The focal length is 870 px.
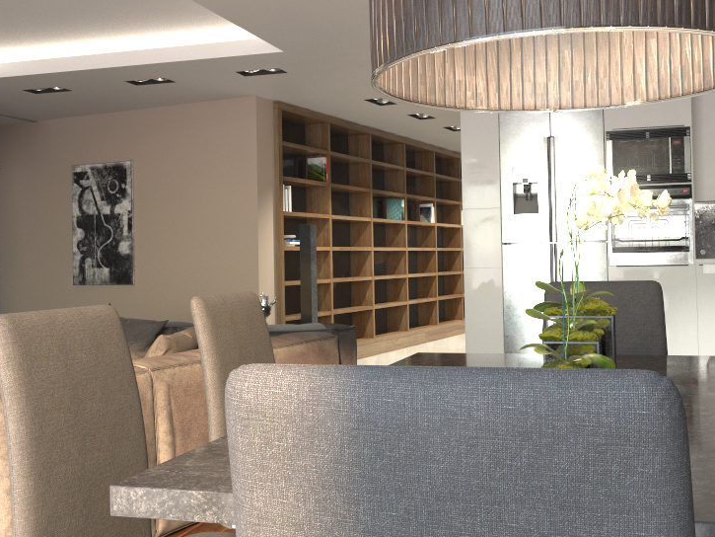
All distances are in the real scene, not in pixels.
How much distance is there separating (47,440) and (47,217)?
7.66 meters

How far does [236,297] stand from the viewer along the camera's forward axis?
95.2 inches

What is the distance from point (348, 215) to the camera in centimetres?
961

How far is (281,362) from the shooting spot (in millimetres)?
4028

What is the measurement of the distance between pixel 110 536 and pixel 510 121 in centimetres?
613

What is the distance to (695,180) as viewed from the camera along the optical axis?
709 centimetres

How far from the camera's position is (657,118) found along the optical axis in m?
6.94

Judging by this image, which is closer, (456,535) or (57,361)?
(456,535)

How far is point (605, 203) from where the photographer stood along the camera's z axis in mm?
1593

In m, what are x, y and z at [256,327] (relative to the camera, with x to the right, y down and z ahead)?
(-0.28, 0.16, 2.47)

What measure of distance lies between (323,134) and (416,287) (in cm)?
320

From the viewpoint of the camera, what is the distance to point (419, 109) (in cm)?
837

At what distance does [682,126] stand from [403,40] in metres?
5.95

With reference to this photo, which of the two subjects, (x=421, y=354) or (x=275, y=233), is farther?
(x=275, y=233)

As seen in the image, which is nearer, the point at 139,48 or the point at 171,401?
the point at 171,401

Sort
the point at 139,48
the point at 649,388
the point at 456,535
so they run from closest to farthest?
the point at 649,388 < the point at 456,535 < the point at 139,48

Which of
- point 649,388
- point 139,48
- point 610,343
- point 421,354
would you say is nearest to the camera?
point 649,388

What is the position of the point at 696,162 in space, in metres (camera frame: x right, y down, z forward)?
(2.83, -0.88, 7.08)

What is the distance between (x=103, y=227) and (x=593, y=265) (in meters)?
4.58

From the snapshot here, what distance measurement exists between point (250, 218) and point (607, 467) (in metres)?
7.12

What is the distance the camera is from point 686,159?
6.88m

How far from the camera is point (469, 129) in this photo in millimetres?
7435

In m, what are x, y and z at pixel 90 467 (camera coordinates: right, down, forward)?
(-0.51, 0.38, 1.69)
